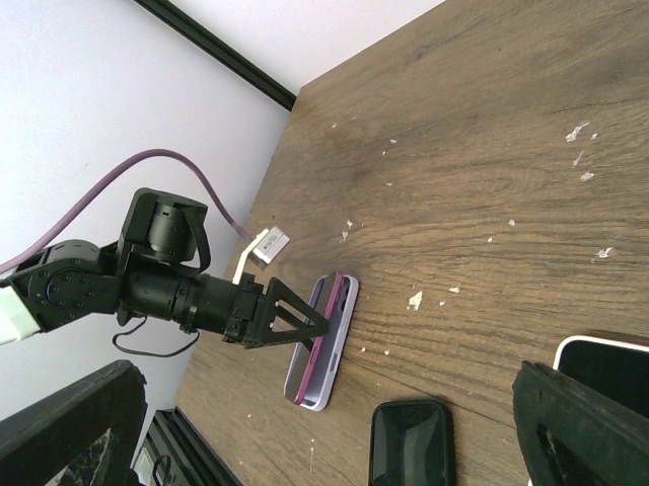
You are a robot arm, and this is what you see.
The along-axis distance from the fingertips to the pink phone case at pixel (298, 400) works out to 23.9 centimeters.
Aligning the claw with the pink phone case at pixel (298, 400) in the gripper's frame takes 3.0 centimeters left and 26.1 centimeters down.
